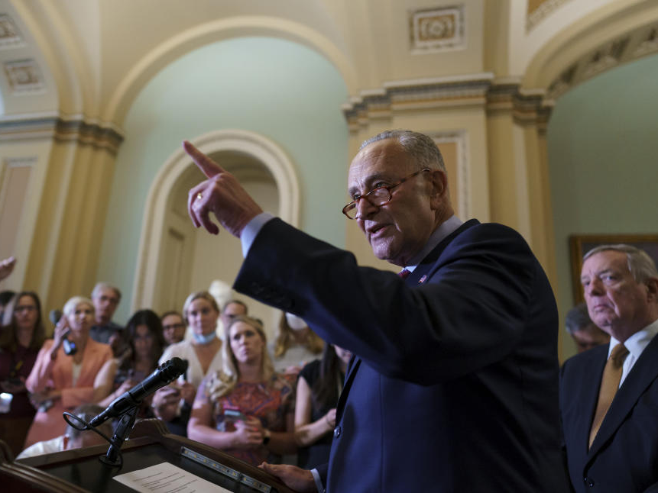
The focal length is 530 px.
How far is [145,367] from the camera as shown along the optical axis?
3.92m

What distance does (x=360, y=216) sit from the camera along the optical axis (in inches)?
49.3

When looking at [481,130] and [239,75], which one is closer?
[481,130]

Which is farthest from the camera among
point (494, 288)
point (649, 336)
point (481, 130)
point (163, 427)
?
point (481, 130)

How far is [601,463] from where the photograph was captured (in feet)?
6.30

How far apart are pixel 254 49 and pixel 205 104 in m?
1.07

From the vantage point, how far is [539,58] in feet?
20.4

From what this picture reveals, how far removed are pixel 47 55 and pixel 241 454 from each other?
629 centimetres

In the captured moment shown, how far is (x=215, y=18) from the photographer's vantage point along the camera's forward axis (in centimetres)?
741

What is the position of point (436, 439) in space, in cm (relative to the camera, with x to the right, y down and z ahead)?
(20, 35, 96)

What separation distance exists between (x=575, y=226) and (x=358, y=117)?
343cm

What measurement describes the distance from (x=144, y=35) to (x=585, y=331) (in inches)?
263

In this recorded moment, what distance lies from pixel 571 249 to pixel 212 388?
18.6 ft

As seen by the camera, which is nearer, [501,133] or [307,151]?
[501,133]

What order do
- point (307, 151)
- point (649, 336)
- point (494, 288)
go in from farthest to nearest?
point (307, 151) > point (649, 336) > point (494, 288)

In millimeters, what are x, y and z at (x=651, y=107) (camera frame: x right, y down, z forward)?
(4583, -1972, 7554)

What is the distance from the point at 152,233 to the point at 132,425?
6138 mm

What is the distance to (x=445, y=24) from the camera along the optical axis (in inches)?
224

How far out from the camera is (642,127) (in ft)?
24.7

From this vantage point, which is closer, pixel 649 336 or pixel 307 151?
pixel 649 336

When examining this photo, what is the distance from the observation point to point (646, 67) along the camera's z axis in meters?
7.74

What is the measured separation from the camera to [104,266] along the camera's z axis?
700cm

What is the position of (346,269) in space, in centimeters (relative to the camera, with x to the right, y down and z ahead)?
(3, 4, 83)
